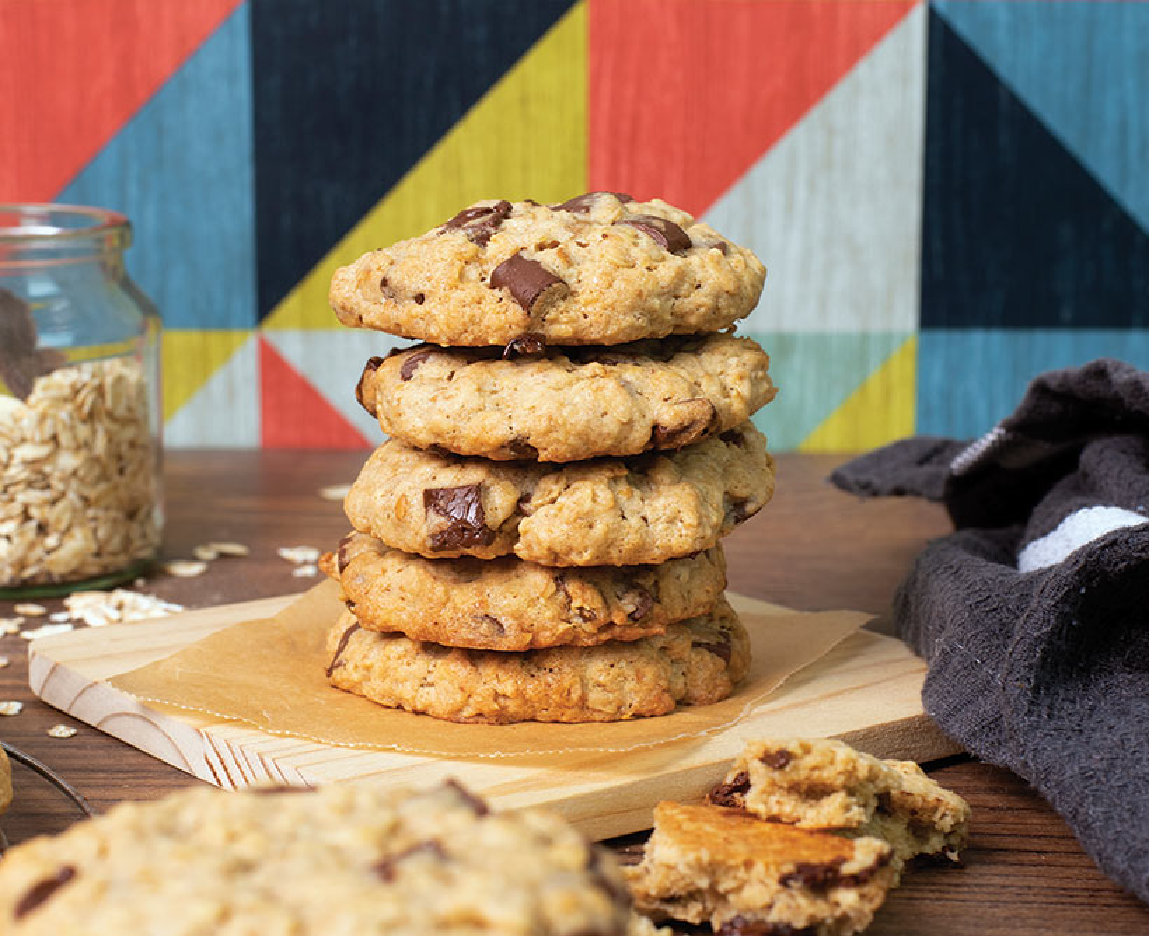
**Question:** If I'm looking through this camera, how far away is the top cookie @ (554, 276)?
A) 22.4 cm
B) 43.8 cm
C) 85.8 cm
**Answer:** B

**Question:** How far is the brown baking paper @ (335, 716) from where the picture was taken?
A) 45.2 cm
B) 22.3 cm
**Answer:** A

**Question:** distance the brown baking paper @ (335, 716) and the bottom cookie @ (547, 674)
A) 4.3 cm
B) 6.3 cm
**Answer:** A

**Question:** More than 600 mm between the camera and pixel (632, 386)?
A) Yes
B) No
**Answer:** B

